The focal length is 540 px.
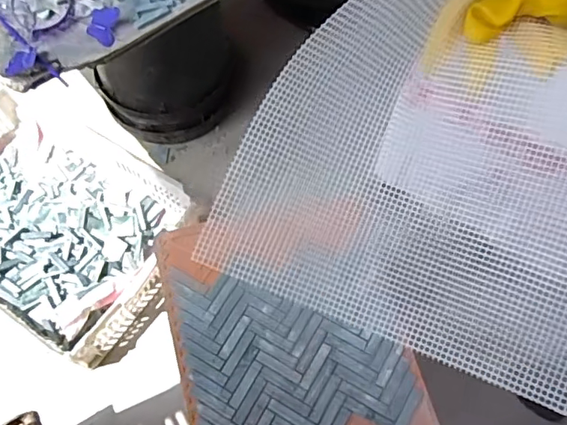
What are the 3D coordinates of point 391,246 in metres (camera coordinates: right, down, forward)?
(0.082, 0.027, 0.420)

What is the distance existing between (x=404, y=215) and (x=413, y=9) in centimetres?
14.8

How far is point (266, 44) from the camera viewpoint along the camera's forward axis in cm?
134.9

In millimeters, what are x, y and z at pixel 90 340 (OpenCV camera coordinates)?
(-373, 246, 1009)

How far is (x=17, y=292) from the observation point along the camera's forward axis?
1.052 metres

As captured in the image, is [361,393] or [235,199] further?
[361,393]

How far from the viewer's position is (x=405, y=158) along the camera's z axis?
1.367 feet

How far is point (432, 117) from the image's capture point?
16.07 inches

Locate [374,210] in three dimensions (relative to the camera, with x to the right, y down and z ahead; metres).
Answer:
(0.069, -0.001, 0.421)

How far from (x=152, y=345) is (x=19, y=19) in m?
0.663

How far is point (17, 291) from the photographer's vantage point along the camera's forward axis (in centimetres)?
105.4

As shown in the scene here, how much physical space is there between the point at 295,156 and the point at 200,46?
0.842 meters

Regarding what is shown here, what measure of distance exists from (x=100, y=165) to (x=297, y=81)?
38.39 inches

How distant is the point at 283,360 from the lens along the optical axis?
0.690 m

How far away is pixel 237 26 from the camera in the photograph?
1323 mm

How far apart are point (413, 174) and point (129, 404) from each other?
868 millimetres

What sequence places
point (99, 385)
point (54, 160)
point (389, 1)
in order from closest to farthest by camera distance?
point (389, 1) → point (99, 385) → point (54, 160)

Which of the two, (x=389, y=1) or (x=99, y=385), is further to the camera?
(x=99, y=385)

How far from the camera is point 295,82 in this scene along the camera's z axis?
1.260 feet

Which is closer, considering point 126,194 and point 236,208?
point 236,208

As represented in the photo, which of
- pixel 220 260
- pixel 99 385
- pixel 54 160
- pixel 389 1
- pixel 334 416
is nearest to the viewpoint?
pixel 389 1

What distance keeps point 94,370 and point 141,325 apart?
13.5 cm

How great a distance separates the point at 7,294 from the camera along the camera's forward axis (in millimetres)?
1047
